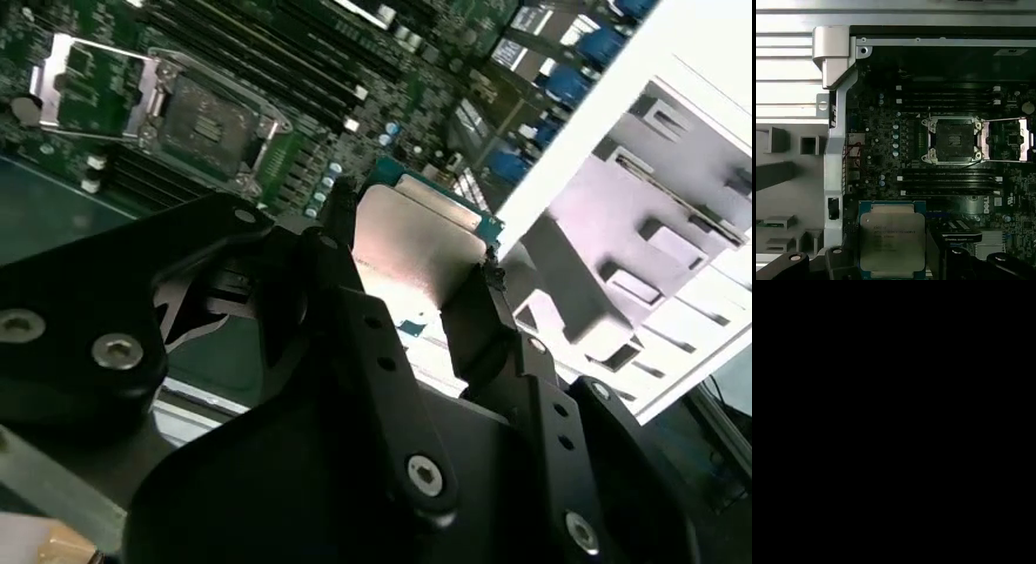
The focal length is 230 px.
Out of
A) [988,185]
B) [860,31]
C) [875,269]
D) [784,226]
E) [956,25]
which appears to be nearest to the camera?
[875,269]

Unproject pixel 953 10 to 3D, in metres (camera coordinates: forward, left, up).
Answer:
(0.399, -0.096, 0.219)

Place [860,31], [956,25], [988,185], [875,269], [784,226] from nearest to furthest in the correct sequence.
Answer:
[875,269] → [860,31] → [784,226] → [988,185] → [956,25]

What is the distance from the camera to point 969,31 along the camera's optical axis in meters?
0.217

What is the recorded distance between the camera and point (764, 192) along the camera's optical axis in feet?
1.170

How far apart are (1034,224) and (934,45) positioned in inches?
12.72

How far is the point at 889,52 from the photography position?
234 millimetres

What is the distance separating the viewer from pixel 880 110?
360 millimetres

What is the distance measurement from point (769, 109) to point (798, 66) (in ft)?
0.283

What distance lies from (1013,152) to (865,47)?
28.5cm

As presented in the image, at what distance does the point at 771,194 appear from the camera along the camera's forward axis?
0.357 m

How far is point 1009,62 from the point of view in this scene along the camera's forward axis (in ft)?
0.959

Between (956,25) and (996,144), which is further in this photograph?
(956,25)

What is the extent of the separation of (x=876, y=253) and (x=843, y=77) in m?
0.155

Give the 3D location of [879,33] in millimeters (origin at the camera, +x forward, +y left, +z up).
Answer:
(211, 15, 97)

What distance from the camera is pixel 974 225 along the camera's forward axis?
36.6 centimetres

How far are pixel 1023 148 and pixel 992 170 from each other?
2.46 inches

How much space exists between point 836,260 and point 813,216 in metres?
0.292

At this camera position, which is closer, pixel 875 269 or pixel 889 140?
pixel 875 269

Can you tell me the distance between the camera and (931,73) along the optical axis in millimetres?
336

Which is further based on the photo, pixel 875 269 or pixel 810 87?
pixel 810 87

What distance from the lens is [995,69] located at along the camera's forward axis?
0.316 meters

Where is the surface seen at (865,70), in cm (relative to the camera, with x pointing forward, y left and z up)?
(29.9, 4.0, 9.0)
